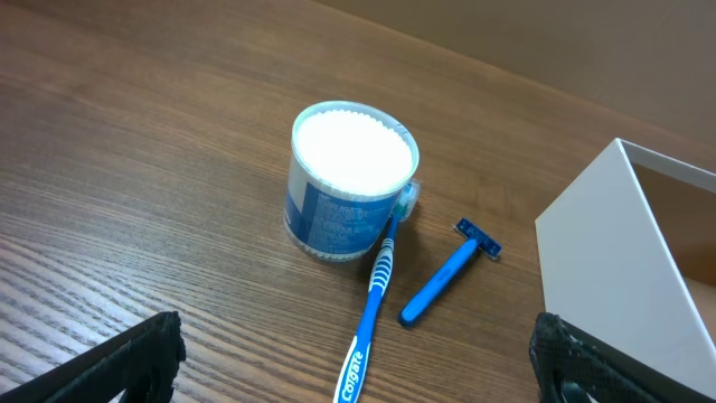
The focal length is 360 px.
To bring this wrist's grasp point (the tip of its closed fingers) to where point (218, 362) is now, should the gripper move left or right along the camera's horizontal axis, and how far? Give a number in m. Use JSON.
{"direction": "left", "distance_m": 0.078}

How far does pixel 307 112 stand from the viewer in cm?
23.3

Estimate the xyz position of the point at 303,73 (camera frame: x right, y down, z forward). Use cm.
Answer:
(-6.4, -14.8, 41.6)

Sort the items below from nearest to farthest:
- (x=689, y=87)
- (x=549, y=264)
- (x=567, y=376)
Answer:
1. (x=567, y=376)
2. (x=549, y=264)
3. (x=689, y=87)

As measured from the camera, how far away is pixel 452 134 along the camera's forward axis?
40.7 cm

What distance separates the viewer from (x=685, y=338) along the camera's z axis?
168 mm

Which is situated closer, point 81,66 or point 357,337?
point 357,337

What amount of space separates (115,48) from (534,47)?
0.535m

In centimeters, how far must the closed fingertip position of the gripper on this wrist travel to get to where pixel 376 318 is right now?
15.4

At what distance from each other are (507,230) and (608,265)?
0.323 feet

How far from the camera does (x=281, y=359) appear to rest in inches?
8.30

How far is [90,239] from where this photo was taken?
0.230 metres

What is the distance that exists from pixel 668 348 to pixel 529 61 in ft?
1.572

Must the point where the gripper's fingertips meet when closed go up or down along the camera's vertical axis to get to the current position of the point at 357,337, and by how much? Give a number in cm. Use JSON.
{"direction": "down", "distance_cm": 5.0}

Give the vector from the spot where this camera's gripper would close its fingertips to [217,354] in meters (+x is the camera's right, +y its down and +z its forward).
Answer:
(-0.079, 0.052, 0.109)

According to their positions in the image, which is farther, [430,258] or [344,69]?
[344,69]

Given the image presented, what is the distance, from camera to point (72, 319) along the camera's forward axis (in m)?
0.198

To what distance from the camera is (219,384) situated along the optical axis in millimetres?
195

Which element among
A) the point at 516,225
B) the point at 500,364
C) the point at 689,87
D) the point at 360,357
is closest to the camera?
the point at 360,357

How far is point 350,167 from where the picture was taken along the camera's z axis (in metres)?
0.222

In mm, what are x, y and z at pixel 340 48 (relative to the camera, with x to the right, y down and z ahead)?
(-25, -202, 475)

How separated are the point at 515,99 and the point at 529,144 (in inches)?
4.11

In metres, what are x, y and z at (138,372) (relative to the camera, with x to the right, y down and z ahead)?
(-0.047, 0.036, 0.077)

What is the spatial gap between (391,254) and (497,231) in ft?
0.377

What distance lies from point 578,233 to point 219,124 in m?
0.314

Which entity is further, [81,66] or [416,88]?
[416,88]

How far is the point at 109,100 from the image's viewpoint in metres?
0.314
